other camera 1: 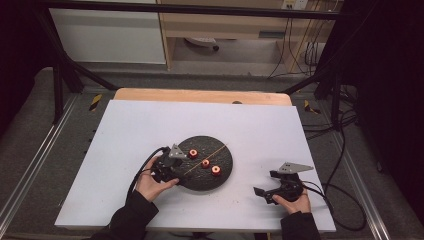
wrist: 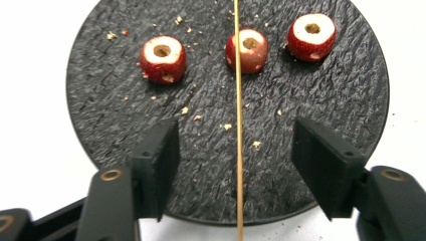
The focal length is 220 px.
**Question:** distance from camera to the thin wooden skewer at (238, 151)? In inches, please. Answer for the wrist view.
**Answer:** It's 5.1in away.

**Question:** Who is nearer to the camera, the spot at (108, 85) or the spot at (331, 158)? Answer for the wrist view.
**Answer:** The spot at (331, 158).

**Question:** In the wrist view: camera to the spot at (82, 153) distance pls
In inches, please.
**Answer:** The depth is 5.6in.

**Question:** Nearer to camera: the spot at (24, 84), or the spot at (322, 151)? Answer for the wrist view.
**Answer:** The nearer one is the spot at (322, 151).

